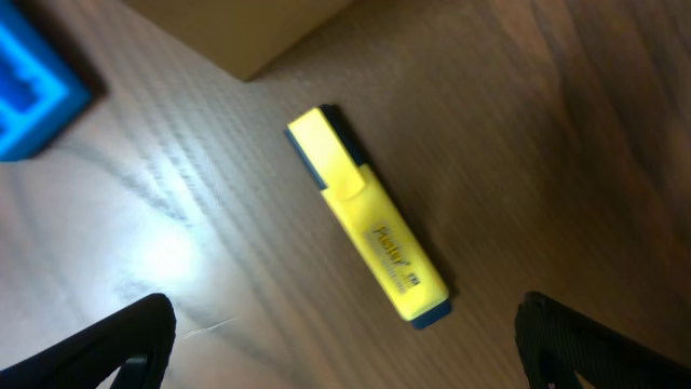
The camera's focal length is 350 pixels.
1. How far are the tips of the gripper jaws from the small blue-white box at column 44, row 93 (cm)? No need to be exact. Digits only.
17
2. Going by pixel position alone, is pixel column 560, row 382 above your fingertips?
no
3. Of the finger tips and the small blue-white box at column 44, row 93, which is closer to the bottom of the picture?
the finger tips
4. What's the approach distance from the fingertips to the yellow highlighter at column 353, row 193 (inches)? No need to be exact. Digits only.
3
